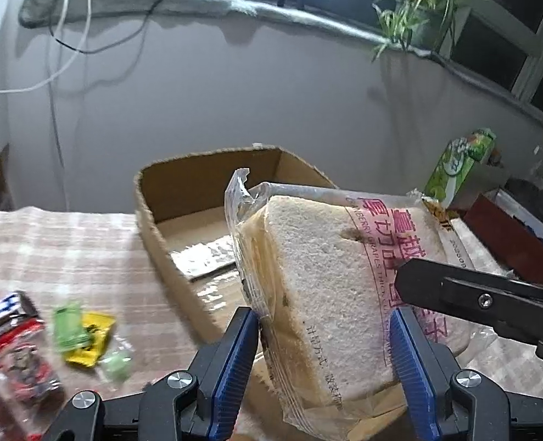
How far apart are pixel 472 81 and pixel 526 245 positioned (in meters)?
0.45

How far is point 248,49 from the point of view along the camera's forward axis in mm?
591

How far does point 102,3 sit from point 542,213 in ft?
4.23

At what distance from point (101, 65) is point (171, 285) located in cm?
52.6

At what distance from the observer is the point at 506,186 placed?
85.3cm

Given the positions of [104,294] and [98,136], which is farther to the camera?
[98,136]

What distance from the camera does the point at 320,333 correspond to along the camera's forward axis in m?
0.11

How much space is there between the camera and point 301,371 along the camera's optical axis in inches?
4.04

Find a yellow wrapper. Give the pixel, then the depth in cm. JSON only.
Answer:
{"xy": [90, 338], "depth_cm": 19.4}

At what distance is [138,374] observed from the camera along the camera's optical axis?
19.5 cm

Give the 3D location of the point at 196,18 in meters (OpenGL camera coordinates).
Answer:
(-0.151, 0.368, -0.533)

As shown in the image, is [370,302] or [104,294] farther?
[104,294]

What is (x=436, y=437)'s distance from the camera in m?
0.06

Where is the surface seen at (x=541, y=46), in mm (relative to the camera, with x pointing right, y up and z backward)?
(1606, 1118, -1381)

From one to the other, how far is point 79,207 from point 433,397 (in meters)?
0.82

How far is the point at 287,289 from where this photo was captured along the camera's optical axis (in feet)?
0.36

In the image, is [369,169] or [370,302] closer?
[370,302]

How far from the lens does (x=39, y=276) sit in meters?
0.23
